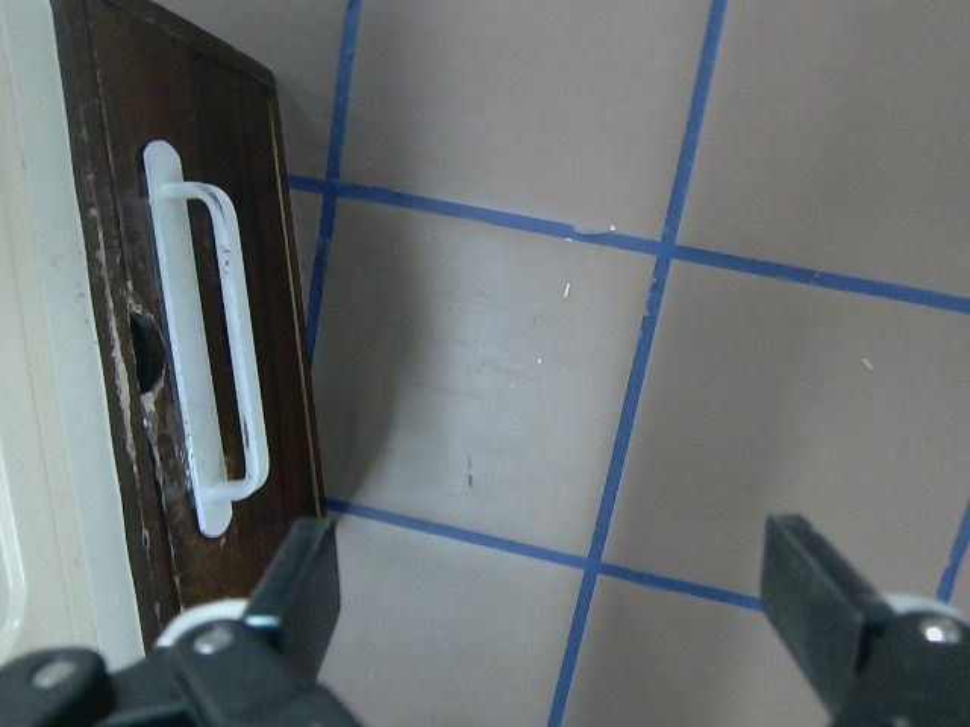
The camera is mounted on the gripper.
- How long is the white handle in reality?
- 16.0 cm
